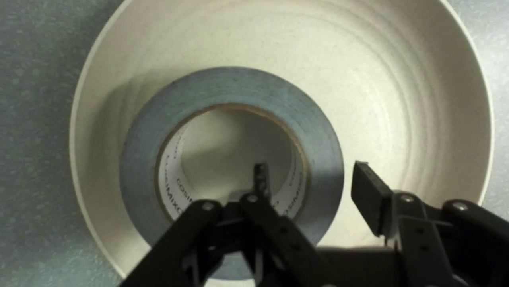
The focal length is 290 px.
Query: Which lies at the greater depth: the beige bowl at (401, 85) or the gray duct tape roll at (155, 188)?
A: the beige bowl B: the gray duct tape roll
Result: A
